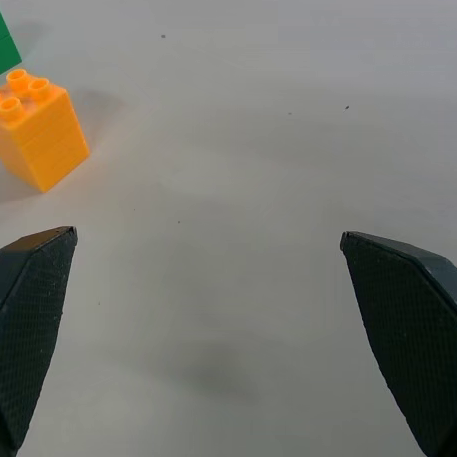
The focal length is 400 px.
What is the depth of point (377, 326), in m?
0.083
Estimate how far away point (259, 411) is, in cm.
10.3
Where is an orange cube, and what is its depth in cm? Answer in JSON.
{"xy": [27, 119], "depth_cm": 15.7}
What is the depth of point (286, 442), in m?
0.092
